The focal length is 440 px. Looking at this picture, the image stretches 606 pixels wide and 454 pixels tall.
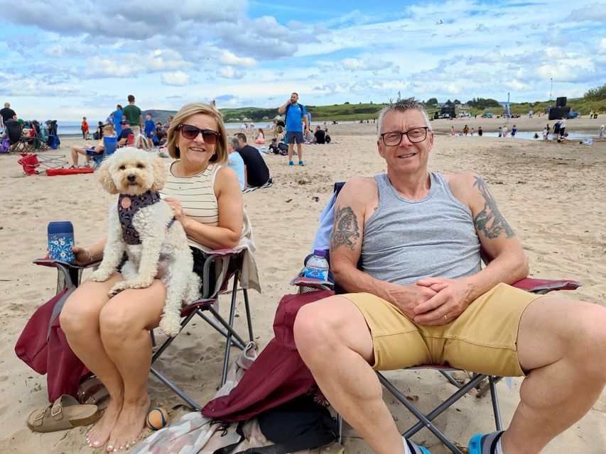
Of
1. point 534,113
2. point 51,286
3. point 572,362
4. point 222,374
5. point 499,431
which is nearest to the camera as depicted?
point 572,362

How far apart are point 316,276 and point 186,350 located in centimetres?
155

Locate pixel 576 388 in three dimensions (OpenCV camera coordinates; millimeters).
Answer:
(1033, 611, 1653)

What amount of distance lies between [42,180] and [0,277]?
23.0ft

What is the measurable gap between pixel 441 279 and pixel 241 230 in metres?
1.33

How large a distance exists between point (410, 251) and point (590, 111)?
58226 mm

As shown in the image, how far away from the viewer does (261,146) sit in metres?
20.2

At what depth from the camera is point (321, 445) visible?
7.24ft

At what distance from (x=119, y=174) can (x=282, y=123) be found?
18253 millimetres

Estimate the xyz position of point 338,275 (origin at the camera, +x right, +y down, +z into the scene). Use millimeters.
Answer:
(199, 273, 2455)

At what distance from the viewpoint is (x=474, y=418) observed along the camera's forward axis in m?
2.48

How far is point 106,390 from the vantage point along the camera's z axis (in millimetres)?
2701

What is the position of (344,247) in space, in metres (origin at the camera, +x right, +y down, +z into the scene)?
(0.24, 0.12, 2.49)

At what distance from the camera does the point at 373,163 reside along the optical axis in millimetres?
13570

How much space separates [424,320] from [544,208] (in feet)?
20.4

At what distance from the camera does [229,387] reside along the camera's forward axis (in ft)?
8.41

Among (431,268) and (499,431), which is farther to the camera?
(431,268)

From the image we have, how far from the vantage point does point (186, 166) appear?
293 cm

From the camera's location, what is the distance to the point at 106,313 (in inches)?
87.4

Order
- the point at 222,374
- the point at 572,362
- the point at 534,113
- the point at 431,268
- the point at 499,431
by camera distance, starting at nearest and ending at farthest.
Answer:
the point at 572,362 → the point at 499,431 → the point at 431,268 → the point at 222,374 → the point at 534,113

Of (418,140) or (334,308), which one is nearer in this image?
(334,308)

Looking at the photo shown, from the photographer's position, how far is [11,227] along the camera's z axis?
6.24 meters

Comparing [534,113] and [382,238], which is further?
[534,113]
